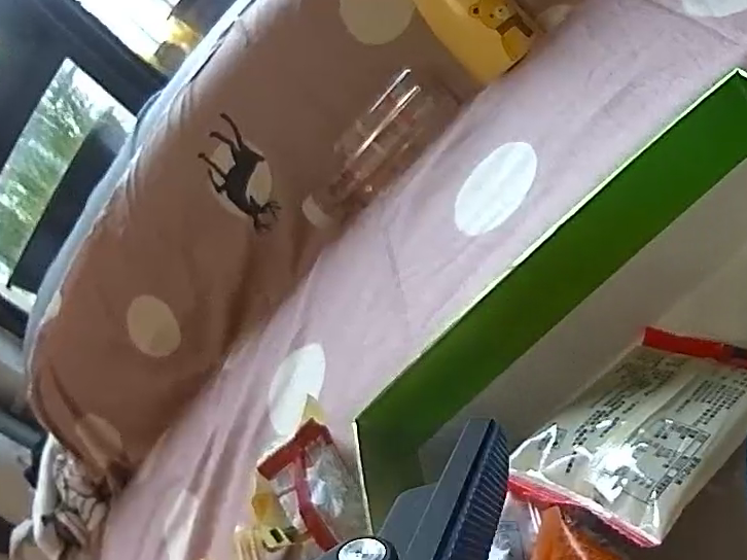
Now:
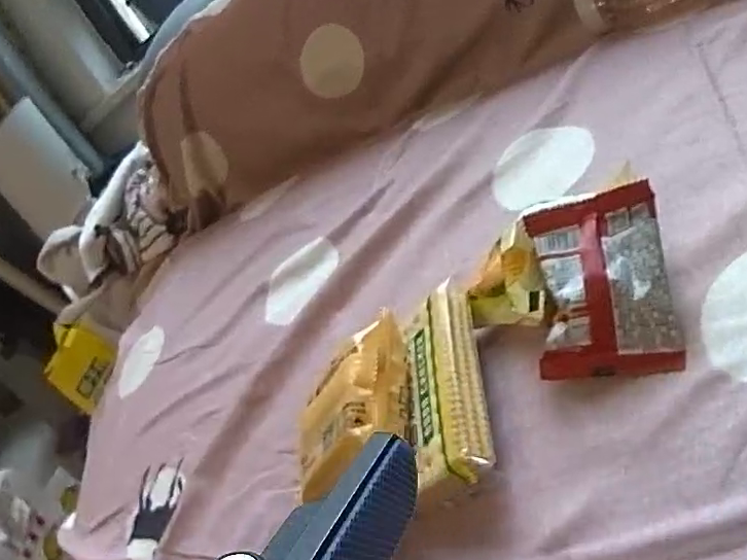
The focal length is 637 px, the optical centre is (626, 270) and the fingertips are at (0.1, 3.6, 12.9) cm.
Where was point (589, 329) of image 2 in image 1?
[319, 546]
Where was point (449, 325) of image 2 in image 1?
out of view
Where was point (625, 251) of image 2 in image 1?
[323, 477]
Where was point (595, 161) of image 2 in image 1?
[325, 377]
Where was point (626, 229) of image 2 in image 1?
[318, 458]
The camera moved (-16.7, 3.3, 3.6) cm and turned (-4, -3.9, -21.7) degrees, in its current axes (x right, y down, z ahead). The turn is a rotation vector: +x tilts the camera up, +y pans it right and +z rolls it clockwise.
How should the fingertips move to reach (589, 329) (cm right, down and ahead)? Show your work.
Same point in image 1: (319, 546)
Lens distortion: too large to triangulate
Depth ~ 27.1 cm
Right of the camera = (x - centre x) * depth / focal length = (589 - 626) * 27.1 / 637 = -1.6 cm
Down from the camera = (y - centre y) * depth / focal length = (329 - 270) * 27.1 / 637 = 2.5 cm
From the fingertips = (right, down, depth) - fingertips = (-1.6, 2.5, 27.1) - (0.1, 3.6, 12.9) = (-1.7, -1.1, 14.2) cm
Between the fingers? no
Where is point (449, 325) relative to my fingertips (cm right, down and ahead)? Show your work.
Same point in image 1: out of view, so can't triangulate
Depth ~ 28.1 cm
Right of the camera ~ -8.1 cm
Down from the camera ~ 2.5 cm
From the fingertips = (right, down, depth) - fingertips = (-8.1, 2.5, 28.1) - (0.1, 3.6, 12.9) = (-8.2, -1.1, 15.2) cm
Between the fingers? no
